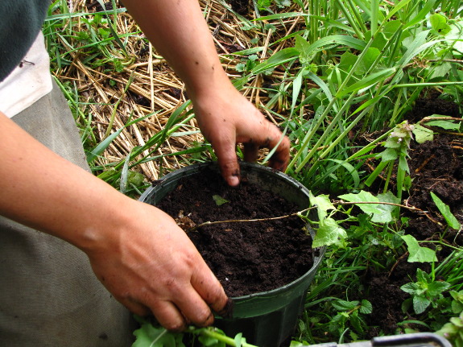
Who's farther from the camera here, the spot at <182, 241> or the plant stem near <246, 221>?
plant stem near <246, 221>
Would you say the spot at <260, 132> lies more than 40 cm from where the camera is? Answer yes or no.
Yes.
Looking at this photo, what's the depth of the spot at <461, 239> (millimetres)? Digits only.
906
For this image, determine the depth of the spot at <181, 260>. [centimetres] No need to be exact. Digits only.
71
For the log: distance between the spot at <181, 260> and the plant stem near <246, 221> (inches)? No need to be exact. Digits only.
7
